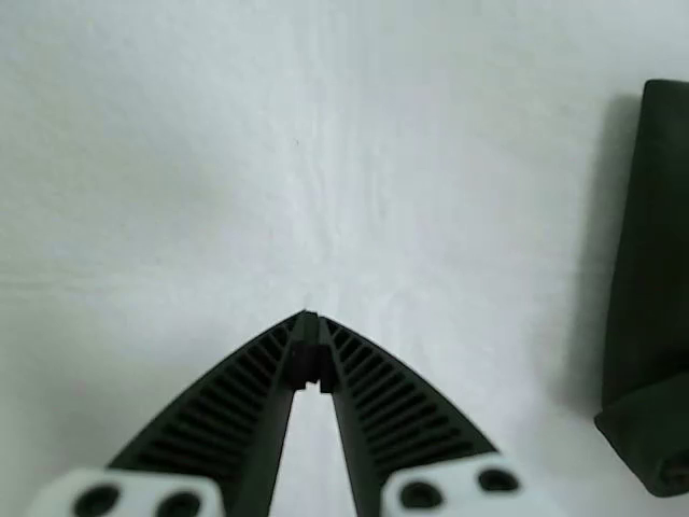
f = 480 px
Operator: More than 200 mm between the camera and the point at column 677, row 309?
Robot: No
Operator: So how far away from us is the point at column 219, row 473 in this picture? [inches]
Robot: Maybe 3.2 in.
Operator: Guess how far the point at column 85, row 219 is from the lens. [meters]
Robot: It's about 0.190 m away.
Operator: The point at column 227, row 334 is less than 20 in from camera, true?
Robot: Yes
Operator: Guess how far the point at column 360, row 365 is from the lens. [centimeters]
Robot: Around 10.9 cm.
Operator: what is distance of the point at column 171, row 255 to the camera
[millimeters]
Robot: Estimated at 191 mm.
